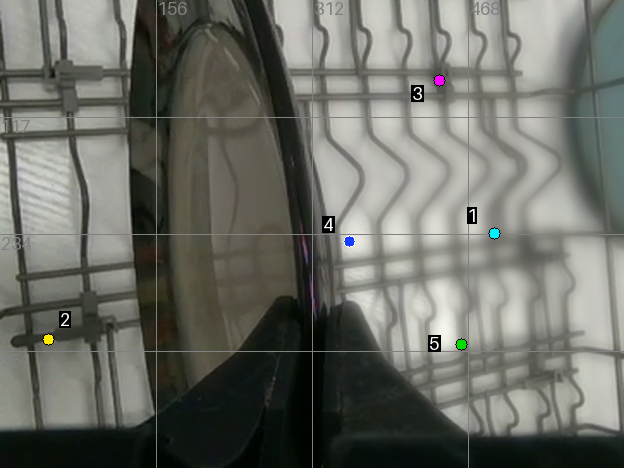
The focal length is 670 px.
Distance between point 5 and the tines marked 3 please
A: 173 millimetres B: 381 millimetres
A
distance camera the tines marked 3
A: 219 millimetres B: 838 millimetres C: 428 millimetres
C
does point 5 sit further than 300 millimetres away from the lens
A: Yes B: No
A
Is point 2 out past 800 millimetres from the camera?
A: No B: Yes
A
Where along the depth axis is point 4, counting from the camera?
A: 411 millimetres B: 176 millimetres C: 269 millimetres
A
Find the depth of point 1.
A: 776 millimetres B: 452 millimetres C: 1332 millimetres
B
